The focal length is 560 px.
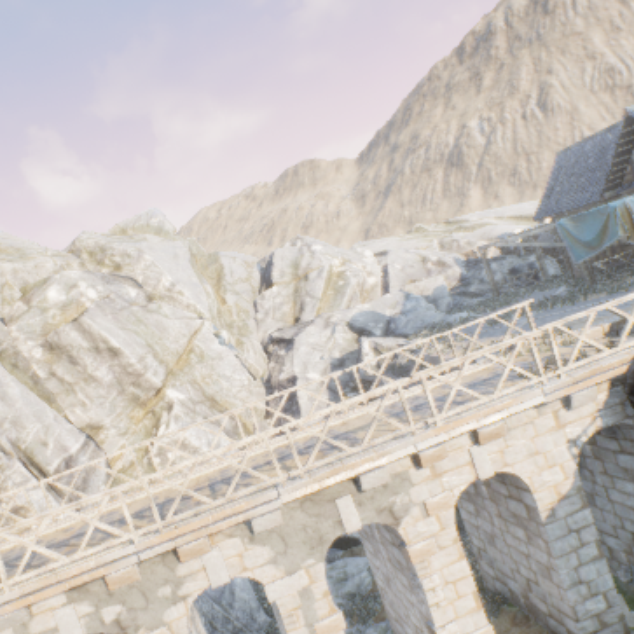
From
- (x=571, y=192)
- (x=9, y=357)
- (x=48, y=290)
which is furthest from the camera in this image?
(x=571, y=192)

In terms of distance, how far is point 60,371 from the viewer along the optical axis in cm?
2472

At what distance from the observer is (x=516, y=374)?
1478 centimetres

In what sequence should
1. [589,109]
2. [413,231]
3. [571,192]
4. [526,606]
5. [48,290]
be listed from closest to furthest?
1. [526,606]
2. [48,290]
3. [571,192]
4. [413,231]
5. [589,109]

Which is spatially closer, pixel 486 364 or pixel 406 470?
pixel 406 470

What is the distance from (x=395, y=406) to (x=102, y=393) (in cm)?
1570

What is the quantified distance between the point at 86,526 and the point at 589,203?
85.3 ft

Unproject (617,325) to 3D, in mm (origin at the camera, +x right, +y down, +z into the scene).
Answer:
(8144, 332, 17318)

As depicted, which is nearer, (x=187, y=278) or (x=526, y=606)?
(x=526, y=606)

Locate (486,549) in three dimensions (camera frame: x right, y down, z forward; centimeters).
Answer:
(446, 640, 1597)

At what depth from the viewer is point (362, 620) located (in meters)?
18.2

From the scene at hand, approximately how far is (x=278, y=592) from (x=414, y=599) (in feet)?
11.5

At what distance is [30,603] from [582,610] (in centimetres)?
1165

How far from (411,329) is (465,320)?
9.84 feet

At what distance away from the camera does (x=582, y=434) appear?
43.6 ft

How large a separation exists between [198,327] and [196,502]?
18501 mm

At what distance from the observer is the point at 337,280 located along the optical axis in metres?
34.4

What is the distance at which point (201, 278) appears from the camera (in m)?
33.8

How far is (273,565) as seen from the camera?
11231mm

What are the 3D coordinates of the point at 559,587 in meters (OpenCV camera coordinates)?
(5.21, 6.03, 13.16)

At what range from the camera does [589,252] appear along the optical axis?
2451 cm

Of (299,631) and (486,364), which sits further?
(486,364)

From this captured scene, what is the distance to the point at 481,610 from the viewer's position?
40.7 feet
